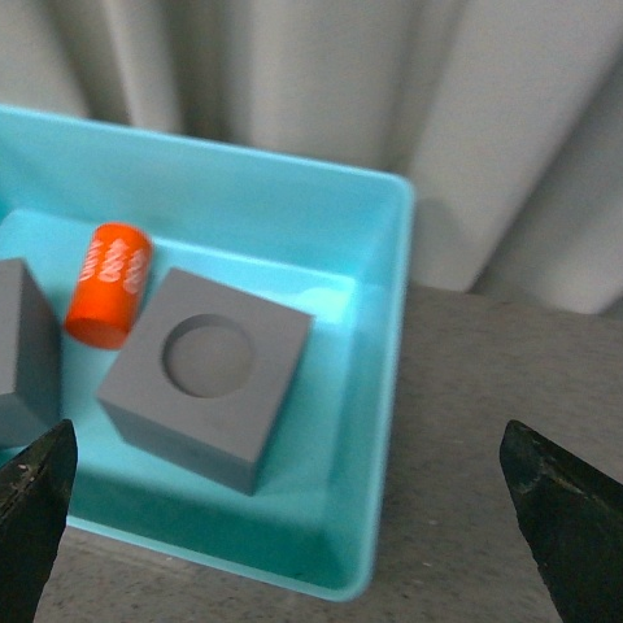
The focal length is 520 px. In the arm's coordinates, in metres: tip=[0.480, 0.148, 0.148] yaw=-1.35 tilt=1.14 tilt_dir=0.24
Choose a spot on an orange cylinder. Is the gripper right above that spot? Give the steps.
Orange cylinder: pixel (109, 291)
Spot straight below the gripper: (261, 594)
Error right in the image ≈ -0.096 m
Error up in the image ≈ 0.169 m
Image right, in the arm's axes = (cos(yaw), sin(yaw)) = (cos(-1.35), sin(-1.35)) = (0.219, -0.976)
Image up, in the arm's axes = (-sin(yaw), cos(yaw)) = (0.976, 0.219)
Move = error right × image right + error up × image up = -0.096 × (0.219, -0.976) + 0.169 × (0.976, 0.219) = (0.144, 0.131) m
Target = tip + move = (0.480, 0.148) + (0.144, 0.131) = (0.624, 0.279) m
Length of the move = √(0.144² + 0.131²) = 0.195 m
Lined up (within 0.02 m)? 0.195 ≥ 0.02, so no
